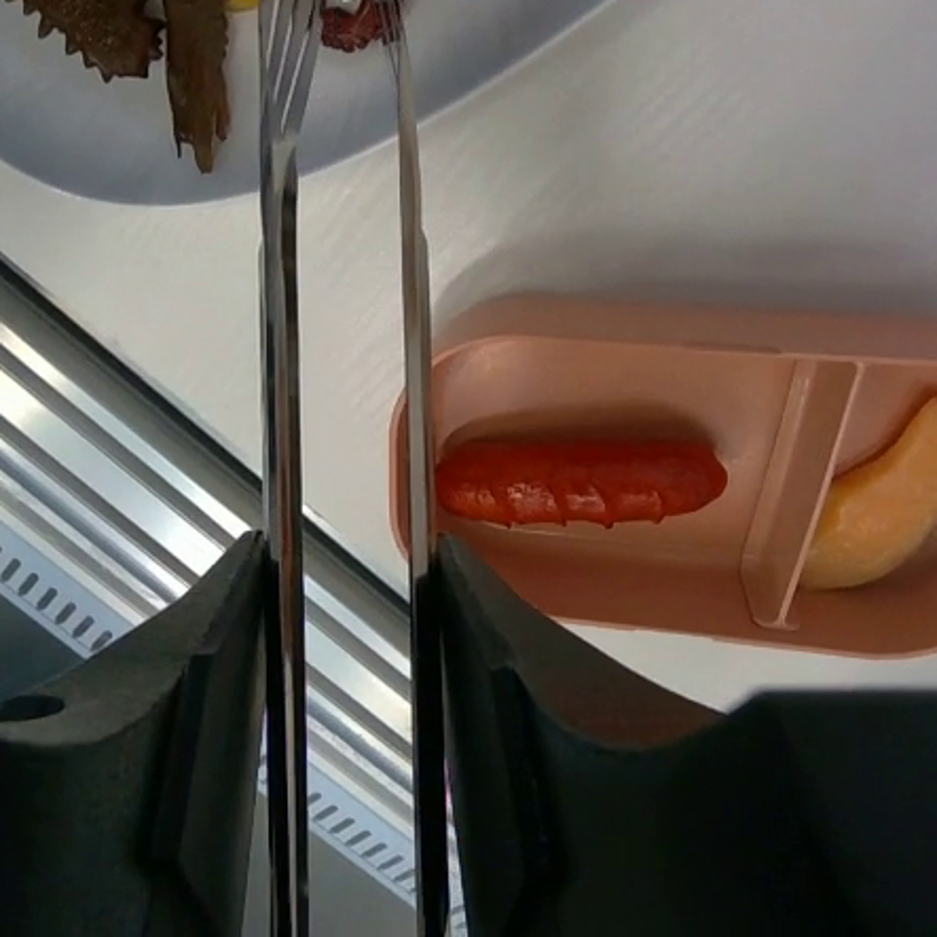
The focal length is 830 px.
Which half of the frame is the better place to drop a tool that must not touch the part of the lunch box at (x=669, y=318), left or right?
[A] left [B] right
-> [A]
Would pulling the lunch box at (x=669, y=318) to the right bring it closer to the centre of the photo?
[A] yes [B] no
-> [B]
